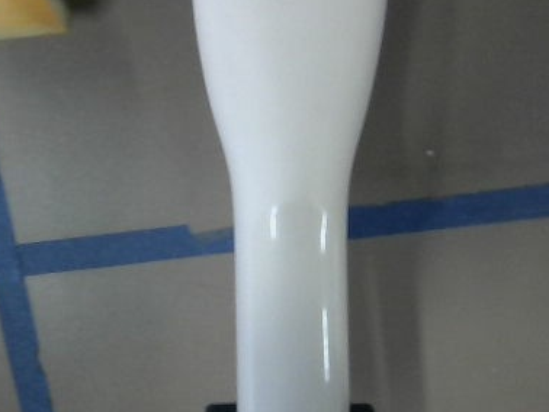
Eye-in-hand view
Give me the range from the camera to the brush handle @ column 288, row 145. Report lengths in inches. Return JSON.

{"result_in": 4.8}

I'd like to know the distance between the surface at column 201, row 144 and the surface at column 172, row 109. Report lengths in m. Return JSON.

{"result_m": 0.012}

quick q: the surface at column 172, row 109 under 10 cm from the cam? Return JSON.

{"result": false}

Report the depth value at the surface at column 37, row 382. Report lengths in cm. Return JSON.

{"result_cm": 20.3}

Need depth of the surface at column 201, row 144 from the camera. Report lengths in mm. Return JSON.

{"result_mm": 184}

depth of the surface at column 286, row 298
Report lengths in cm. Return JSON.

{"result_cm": 12.5}

